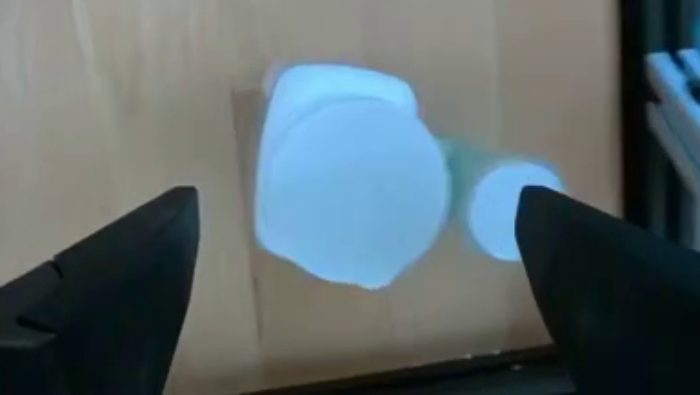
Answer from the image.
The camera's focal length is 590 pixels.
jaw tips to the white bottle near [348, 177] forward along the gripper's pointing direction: 1.2 cm
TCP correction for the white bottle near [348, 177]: left by 0.1 cm; up by 0.3 cm
